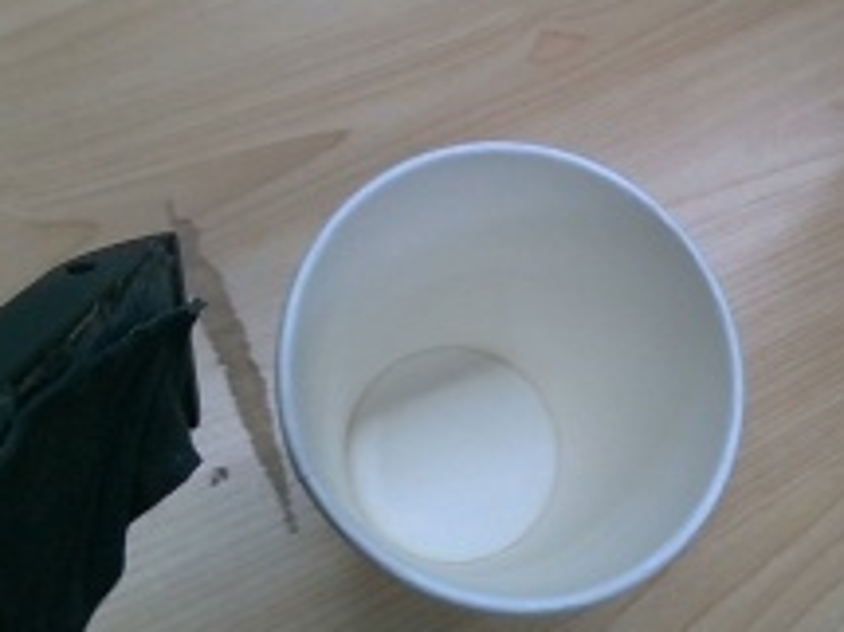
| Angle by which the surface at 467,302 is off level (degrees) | 86 |
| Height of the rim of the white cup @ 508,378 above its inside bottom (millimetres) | 88 |
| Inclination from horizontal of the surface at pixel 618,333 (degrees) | 87 |
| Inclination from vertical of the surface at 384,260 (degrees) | 5 |
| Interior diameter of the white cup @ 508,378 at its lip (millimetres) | 70 |
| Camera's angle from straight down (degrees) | 20 |
